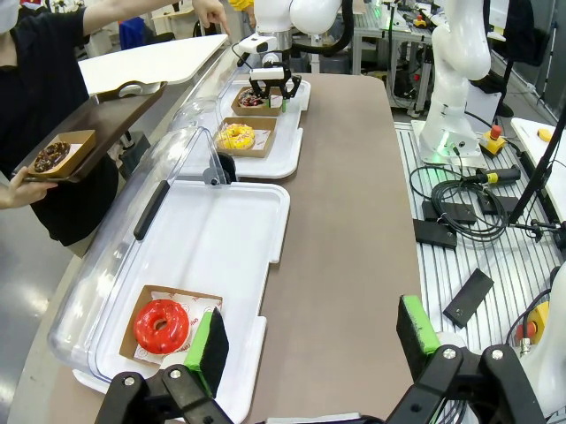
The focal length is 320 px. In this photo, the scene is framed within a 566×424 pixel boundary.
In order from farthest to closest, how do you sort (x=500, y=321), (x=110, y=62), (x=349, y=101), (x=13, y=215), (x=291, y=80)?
(x=13, y=215)
(x=110, y=62)
(x=349, y=101)
(x=291, y=80)
(x=500, y=321)

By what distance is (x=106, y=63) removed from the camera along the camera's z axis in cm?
152.6

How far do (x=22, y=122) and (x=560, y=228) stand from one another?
51.81 inches

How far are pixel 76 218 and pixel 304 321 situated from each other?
1.942ft

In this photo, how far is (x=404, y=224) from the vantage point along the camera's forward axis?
1.922 feet

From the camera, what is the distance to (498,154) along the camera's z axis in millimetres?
913

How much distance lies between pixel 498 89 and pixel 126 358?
98.62 inches

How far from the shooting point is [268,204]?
24.48 inches

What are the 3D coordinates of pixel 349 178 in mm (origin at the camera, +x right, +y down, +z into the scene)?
(145, -81, 675)

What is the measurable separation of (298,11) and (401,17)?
7.358ft

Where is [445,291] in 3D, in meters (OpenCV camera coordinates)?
(0.367, 0.168, 0.645)

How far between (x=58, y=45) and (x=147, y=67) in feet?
2.888

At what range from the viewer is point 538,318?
496mm

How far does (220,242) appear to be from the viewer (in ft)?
1.878

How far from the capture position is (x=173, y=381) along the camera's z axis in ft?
0.290

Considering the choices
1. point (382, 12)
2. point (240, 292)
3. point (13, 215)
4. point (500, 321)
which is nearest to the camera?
point (240, 292)

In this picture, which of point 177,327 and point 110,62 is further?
point 110,62

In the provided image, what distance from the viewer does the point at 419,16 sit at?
2.066 m

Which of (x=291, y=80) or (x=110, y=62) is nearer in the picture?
(x=291, y=80)

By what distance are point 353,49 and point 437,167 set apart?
5.558 feet

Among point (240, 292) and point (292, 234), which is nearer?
point (240, 292)

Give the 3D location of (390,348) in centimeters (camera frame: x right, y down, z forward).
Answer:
(16.2, 19.8, 43.5)

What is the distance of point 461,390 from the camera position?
87mm
